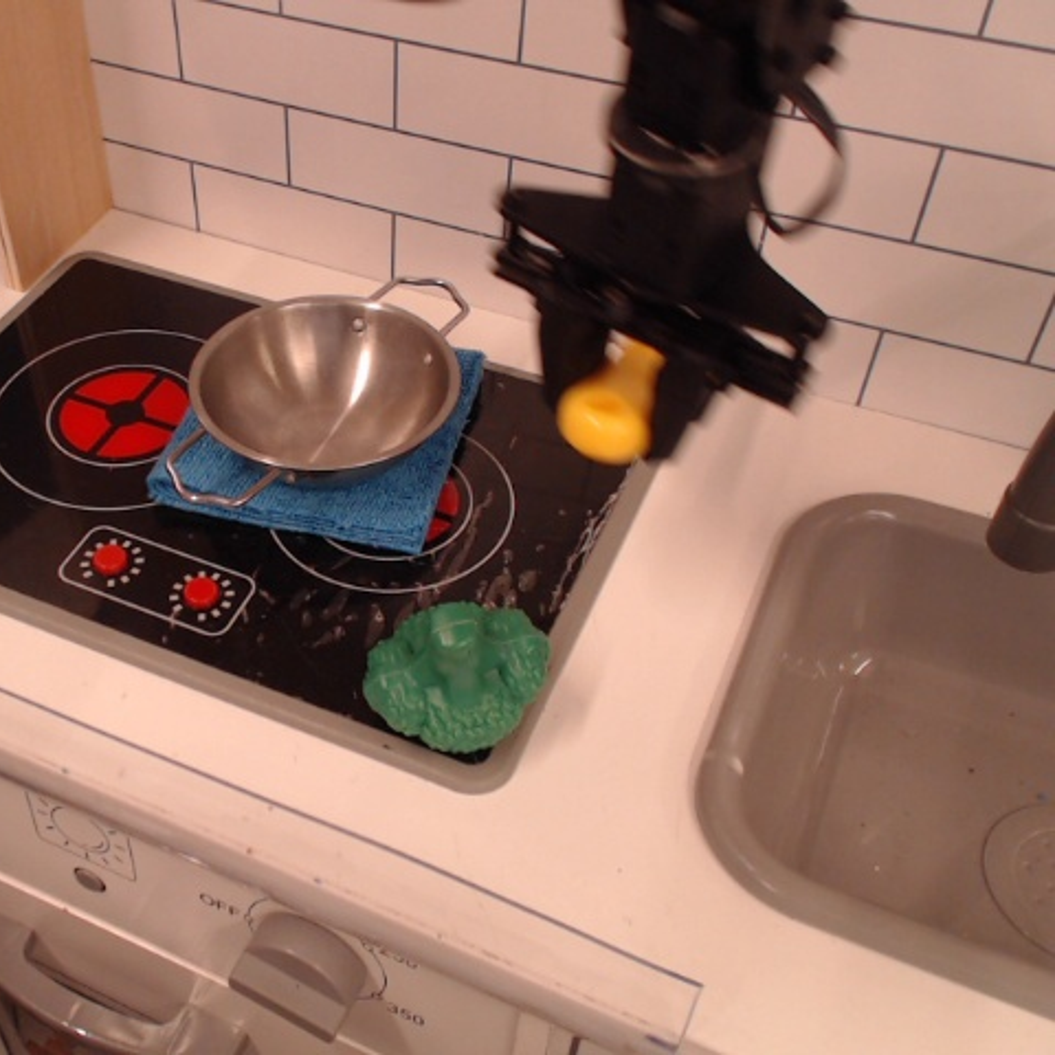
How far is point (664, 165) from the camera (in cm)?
33.9
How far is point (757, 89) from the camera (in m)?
0.325
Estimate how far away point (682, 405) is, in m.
0.397
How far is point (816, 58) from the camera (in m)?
0.336
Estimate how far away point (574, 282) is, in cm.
39.9
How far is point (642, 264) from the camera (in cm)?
37.5
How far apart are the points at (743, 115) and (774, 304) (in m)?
0.056
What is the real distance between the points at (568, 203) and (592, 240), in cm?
1.8
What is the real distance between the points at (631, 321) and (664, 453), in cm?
4.4
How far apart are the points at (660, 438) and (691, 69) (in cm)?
12.2
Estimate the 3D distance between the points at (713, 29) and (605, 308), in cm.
10.2
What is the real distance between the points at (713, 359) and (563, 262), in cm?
5.4
